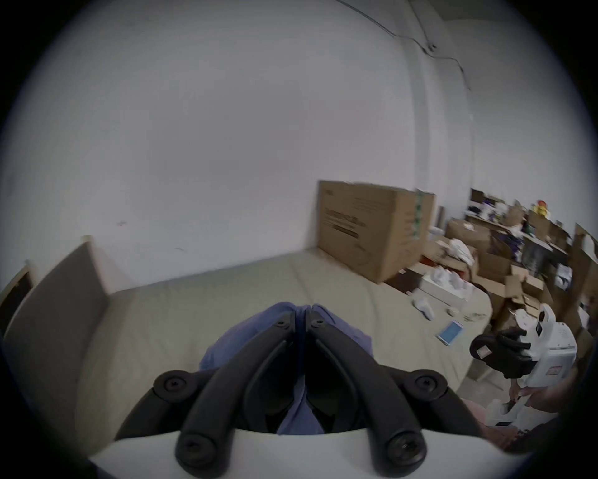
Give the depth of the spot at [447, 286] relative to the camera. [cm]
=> 68.1 cm.
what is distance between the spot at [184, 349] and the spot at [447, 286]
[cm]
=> 119.0 cm.
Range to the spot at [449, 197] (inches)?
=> 82.4 in.
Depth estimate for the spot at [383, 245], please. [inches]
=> 31.7 in.
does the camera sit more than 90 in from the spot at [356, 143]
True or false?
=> False.
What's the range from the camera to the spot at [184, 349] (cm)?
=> 45.7 cm.
